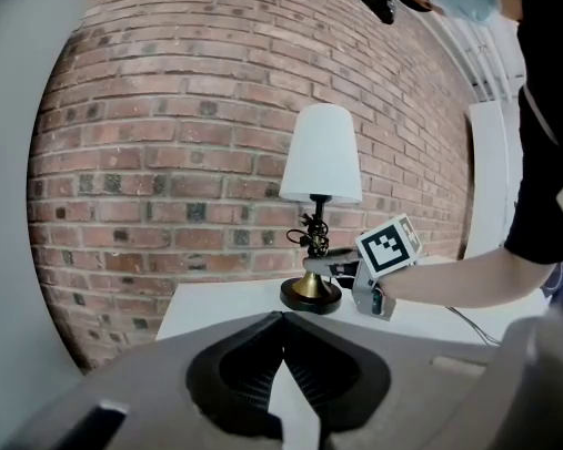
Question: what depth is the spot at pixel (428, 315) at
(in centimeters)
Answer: About 28.6 cm.

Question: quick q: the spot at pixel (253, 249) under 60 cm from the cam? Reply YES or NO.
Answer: YES

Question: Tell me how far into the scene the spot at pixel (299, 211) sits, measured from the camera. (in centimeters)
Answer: Depth: 42.7 cm.

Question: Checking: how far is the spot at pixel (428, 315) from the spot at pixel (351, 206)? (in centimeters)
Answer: I'd say 35.6 cm.

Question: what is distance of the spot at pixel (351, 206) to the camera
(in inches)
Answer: I'd say 19.0 in.

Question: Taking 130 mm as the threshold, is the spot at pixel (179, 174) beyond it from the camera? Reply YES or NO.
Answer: YES

